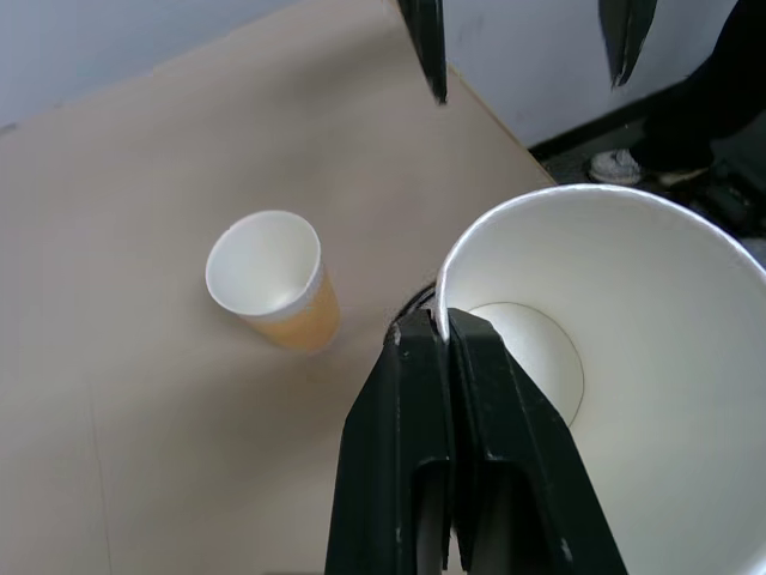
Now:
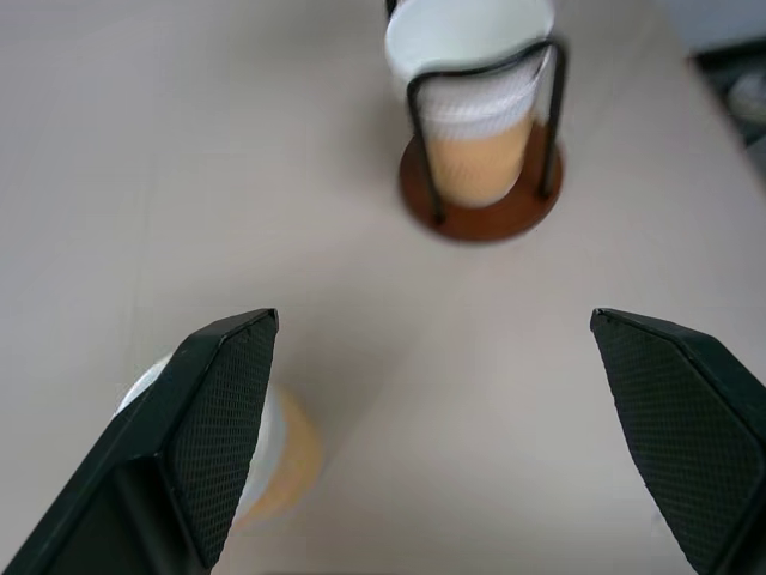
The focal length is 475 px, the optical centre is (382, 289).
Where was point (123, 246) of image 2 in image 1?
out of view
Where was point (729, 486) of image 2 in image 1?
on the gripper
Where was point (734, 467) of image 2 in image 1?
on the gripper
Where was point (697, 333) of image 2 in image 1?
on the gripper
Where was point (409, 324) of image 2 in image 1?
out of view
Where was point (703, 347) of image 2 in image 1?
on the gripper
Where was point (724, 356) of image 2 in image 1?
on the gripper
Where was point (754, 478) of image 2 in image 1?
on the gripper
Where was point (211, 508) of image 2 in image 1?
on the gripper
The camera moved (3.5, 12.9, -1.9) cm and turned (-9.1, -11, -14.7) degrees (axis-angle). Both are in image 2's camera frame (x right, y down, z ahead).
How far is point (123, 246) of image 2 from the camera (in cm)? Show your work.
Same point in image 1: out of view, so can't triangulate
Estimated depth ≈ 36.7 cm
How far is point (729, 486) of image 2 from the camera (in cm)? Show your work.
Same point in image 1: it moves with the camera, so can't triangulate
Estimated depth ≈ 6.3 cm
